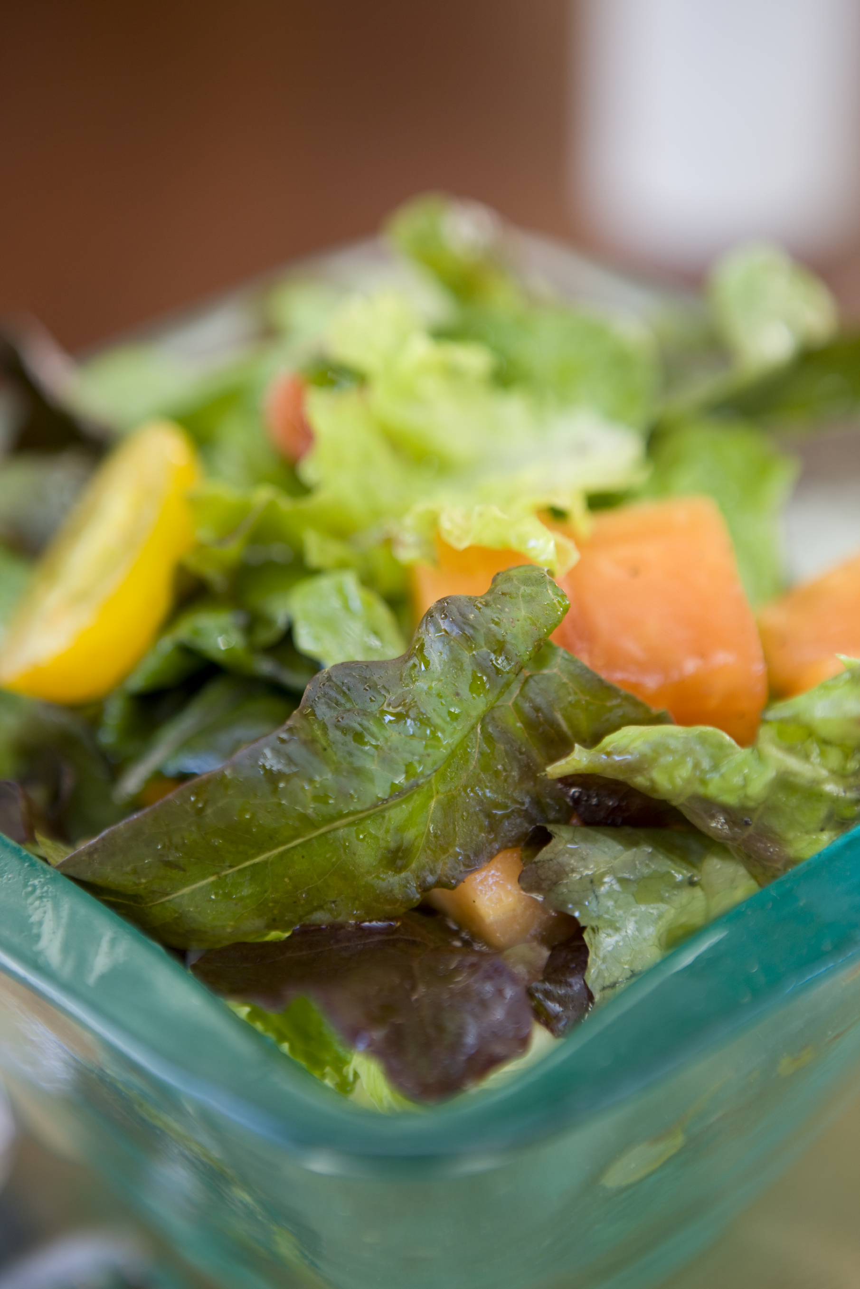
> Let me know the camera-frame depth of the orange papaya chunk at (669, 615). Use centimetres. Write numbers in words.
twenty-three centimetres
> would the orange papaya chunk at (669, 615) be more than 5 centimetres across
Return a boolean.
false
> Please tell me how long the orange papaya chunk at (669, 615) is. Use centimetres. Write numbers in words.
four centimetres
